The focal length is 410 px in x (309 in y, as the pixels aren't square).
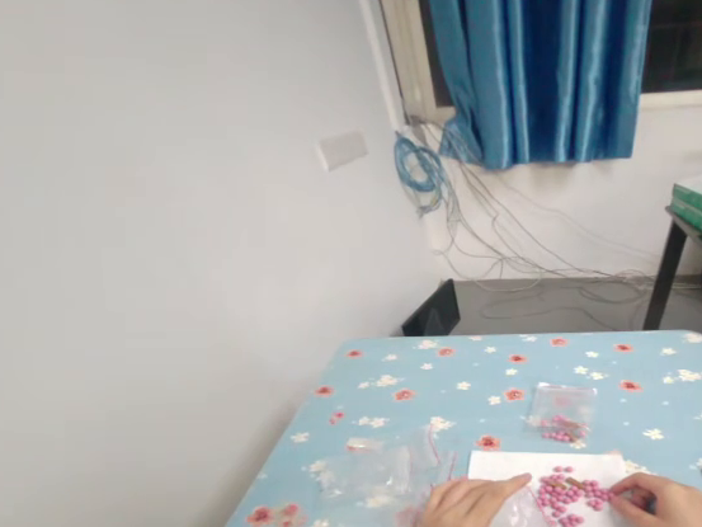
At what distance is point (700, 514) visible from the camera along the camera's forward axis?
8.04 inches

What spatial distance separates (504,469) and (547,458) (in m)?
0.05

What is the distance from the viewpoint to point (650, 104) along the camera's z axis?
1.58 m

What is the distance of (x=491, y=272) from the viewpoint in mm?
2183

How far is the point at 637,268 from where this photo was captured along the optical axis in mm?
1868

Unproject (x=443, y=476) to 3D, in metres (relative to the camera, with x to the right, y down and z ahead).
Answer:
(0.083, 0.290, 0.369)

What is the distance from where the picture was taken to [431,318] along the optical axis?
4.700 ft

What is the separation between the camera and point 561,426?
0.38 meters

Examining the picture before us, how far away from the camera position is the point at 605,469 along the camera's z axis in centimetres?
31.6

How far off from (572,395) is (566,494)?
0.560 ft

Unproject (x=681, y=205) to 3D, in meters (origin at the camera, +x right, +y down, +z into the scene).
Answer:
(0.815, -0.227, 0.900)

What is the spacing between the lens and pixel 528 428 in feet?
1.33

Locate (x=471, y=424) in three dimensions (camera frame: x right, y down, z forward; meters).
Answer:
(0.135, 0.254, 0.441)

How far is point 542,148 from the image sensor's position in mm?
1691
